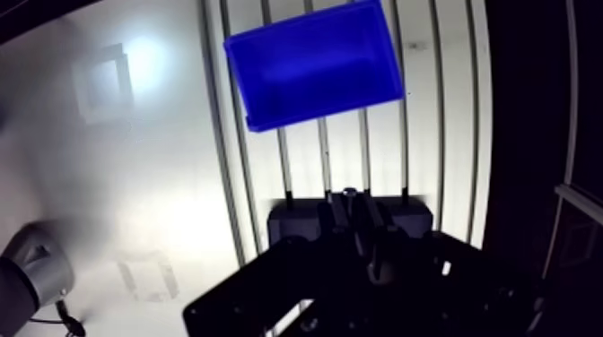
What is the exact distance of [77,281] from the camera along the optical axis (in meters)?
0.516

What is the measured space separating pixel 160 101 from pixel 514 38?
141.9cm

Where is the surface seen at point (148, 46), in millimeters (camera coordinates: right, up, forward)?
(-174, 157, 383)

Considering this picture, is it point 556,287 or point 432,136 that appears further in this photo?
point 556,287

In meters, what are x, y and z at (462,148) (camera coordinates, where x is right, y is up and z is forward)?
(0.223, 0.031, 0.401)

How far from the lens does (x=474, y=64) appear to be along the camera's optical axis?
1.226 feet

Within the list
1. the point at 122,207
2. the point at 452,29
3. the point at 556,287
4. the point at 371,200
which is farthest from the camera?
the point at 556,287

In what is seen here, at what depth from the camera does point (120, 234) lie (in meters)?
0.471

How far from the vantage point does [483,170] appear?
0.407m

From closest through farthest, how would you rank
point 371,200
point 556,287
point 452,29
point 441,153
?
point 371,200 → point 452,29 → point 441,153 → point 556,287

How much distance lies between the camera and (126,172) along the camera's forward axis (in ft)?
1.437

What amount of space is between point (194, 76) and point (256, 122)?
10.6cm

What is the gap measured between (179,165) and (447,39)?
370 millimetres

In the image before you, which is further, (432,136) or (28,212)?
(28,212)

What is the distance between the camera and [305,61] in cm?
38.4

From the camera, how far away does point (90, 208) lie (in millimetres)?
463

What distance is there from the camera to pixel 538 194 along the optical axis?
1354 mm

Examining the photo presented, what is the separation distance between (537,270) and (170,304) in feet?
6.210

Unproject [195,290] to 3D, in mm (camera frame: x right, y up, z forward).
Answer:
(-142, -181, 489)

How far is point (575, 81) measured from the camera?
1.137m

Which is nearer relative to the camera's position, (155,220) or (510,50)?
(155,220)

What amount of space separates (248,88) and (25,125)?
0.384 meters

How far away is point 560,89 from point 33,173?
1.864 m
